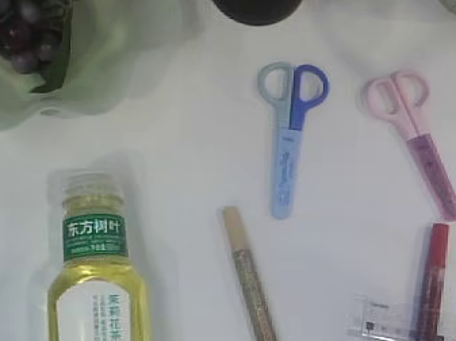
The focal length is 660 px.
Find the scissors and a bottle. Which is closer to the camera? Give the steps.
Scissors: at (290, 107), depth ≈ 49.9 cm
Bottle: at (98, 295), depth ≈ 39.8 cm
Depths: 39.8 < 49.9
Closer to the camera: bottle
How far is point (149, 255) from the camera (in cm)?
46.8
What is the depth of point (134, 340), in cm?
40.0
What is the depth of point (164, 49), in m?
0.506
